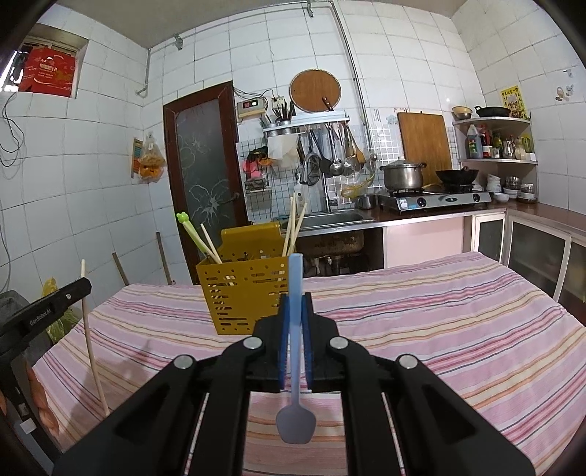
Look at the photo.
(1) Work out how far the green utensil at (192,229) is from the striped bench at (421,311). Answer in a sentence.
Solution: The actual distance between the green utensil at (192,229) and the striped bench at (421,311) is close to 0.403m.
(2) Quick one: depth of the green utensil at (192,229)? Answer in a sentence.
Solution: The green utensil at (192,229) lies at roughly 0.353m from the camera.
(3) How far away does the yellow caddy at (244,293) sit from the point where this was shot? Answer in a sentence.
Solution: The z-distance from the camera to the yellow caddy at (244,293) is 0.329m.
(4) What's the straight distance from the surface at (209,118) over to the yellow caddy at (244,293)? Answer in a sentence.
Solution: The real-world distance between the surface at (209,118) and the yellow caddy at (244,293) is approximately 1.662m.
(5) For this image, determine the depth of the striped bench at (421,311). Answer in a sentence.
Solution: The striped bench at (421,311) has a depth from the camera of 0.311m.
